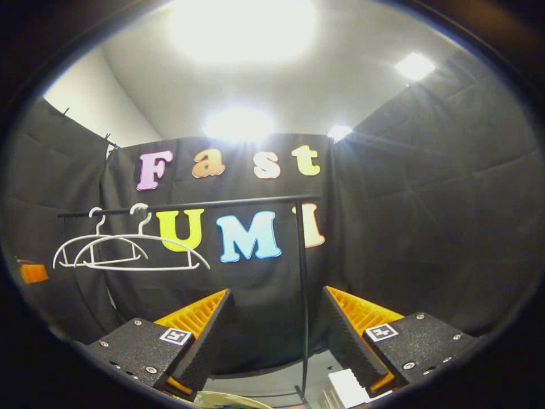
what depth is pixel 432,222 at
A: 759 mm
B: 1126 mm
C: 512 mm
Answer: C
From where this photo was taken, how far away is pixel 313,240?
A: 255 mm
B: 521 mm
C: 1064 mm
D: 125 mm
Answer: C
Judging from the image, how far is pixel 259,115 from pixel 313,240?
A: 16570 mm
B: 2765 mm
C: 5022 mm
D: 9122 mm
Answer: B
Find the real distance, not the image one, between pixel 393,154 and pixel 432,222.
A: 439 mm
B: 260 mm
C: 154 mm
D: 91 mm
Answer: A
depth from camera for pixel 393,154
A: 1237 mm
B: 749 mm
C: 454 mm
D: 2042 mm
Answer: B
How far off is pixel 187,262 from pixel 304,105?
A: 2984 mm
B: 6197 mm
Answer: A
Compute the depth difference, pixel 259,115 minus pixel 223,268.
A: 1909 mm
B: 876 mm
C: 402 mm
D: 4157 mm
Answer: A
Compute the depth of pixel 187,262 in camera coordinates.
A: 228 mm
B: 969 mm
C: 470 mm
D: 111 mm
Answer: B
